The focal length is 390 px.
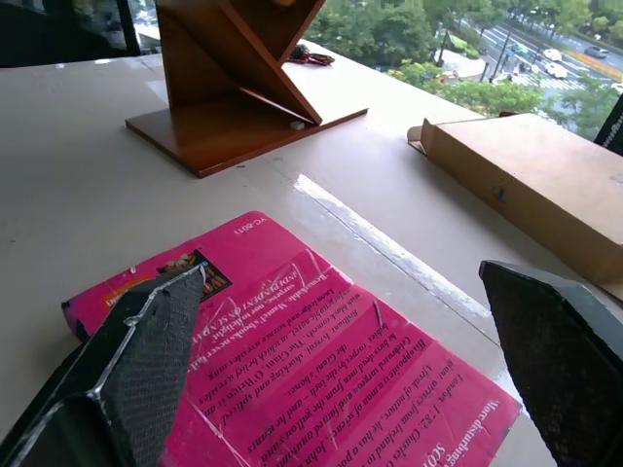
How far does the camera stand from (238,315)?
0.693 feet

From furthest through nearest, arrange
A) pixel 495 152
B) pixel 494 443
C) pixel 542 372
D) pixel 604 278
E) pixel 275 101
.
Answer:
pixel 275 101
pixel 495 152
pixel 604 278
pixel 494 443
pixel 542 372

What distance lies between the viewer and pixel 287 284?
0.23m

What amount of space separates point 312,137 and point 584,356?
0.46 metres

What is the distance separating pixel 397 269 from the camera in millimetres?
310

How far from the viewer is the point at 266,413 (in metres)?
0.17

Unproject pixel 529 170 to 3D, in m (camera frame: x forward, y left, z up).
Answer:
(0.375, -0.220, 0.061)

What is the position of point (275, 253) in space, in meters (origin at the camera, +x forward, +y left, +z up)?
(0.255, 0.020, -0.014)

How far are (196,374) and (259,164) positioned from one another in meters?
0.29

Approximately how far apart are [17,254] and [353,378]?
26.6 cm

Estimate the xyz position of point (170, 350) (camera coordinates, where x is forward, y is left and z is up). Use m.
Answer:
(0.079, 0.028, -0.024)

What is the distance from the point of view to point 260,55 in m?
0.40

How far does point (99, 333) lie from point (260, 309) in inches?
6.03

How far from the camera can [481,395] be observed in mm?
190

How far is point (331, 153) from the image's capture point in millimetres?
468

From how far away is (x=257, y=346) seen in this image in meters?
0.20

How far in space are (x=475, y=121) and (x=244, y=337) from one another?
0.40 m

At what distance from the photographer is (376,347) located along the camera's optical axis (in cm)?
20.5

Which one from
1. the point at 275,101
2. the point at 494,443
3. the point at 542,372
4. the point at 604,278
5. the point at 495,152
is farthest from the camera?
the point at 275,101

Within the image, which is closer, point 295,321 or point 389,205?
point 295,321

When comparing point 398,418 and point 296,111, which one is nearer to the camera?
point 398,418
